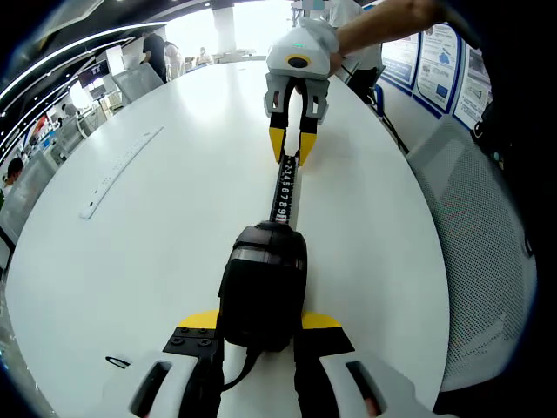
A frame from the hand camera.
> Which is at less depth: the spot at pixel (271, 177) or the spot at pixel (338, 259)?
spot at pixel (338, 259)
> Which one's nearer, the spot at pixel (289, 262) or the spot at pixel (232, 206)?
spot at pixel (289, 262)
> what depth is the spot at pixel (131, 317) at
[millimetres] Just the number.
138
